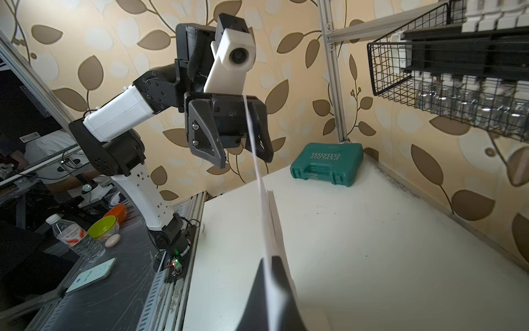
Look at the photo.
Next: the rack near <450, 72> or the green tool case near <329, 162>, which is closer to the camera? rack
